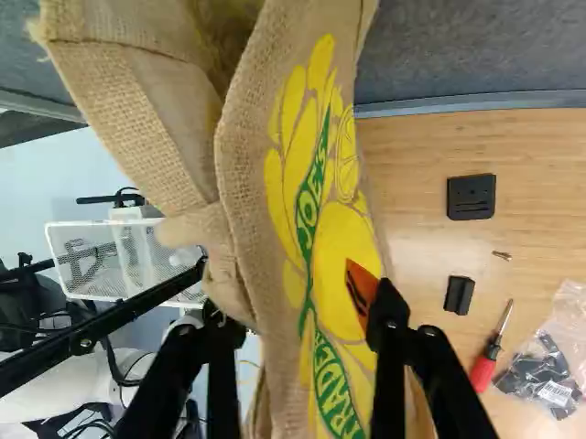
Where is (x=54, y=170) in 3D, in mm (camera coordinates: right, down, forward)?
(-1837, -447, 1555)

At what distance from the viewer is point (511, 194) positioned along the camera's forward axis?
1.062ft

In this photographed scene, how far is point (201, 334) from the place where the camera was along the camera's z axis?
0.12 metres

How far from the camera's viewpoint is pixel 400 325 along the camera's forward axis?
126mm

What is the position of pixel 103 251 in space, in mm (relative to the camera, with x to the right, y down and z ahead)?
(-627, 66, 678)

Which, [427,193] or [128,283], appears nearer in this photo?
[427,193]

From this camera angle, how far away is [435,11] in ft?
0.58

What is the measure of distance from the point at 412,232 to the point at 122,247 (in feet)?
2.72

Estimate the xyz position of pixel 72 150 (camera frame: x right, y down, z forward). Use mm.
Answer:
(-1597, -560, 1469)

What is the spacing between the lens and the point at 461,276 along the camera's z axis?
0.36 metres

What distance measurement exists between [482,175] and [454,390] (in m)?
0.35

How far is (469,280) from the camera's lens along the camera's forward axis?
0.36 meters

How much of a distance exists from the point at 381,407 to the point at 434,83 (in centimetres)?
40.1

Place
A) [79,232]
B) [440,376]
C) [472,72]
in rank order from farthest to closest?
[79,232]
[472,72]
[440,376]

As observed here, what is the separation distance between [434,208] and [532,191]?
13.5 cm

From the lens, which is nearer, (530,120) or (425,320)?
(530,120)

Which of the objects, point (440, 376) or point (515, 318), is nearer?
point (440, 376)

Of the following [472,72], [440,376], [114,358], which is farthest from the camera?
[114,358]

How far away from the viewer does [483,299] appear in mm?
363

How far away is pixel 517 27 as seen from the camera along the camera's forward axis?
189 mm

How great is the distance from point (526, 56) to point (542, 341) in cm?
42.8

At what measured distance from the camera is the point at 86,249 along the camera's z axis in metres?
0.64

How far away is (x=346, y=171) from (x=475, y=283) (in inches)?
11.64
